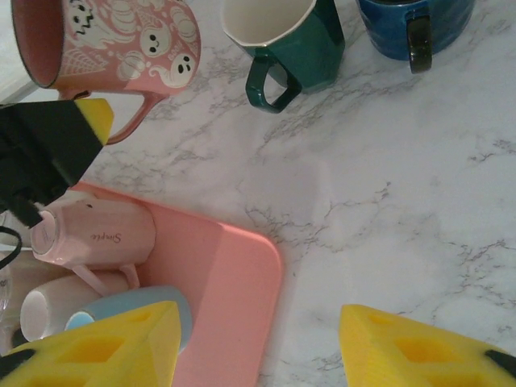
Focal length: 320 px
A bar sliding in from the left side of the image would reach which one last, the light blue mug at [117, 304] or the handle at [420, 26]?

the handle

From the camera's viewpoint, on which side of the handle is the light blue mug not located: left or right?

right

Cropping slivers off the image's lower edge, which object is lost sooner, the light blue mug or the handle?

the light blue mug

